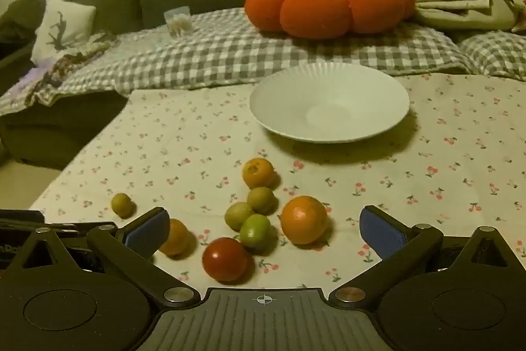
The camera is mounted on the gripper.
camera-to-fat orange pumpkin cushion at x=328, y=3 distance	45.6 cm
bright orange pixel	x=303, y=219
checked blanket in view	yep
